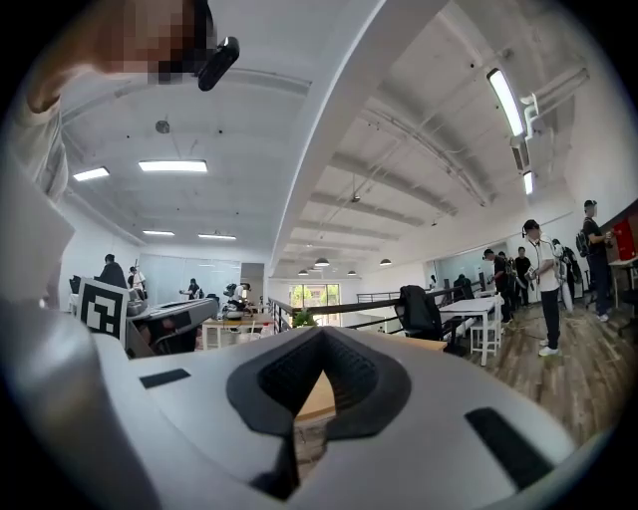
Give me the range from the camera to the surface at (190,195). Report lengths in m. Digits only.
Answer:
3.49
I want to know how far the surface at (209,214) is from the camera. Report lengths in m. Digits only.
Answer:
4.57
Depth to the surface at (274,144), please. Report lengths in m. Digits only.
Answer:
2.49
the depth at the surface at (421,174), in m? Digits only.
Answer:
3.04
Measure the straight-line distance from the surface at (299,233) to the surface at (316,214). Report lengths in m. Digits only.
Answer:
1.44
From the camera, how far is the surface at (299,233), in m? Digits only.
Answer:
6.29
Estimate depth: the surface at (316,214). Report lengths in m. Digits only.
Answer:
5.18
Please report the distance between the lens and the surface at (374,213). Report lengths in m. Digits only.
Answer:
4.90
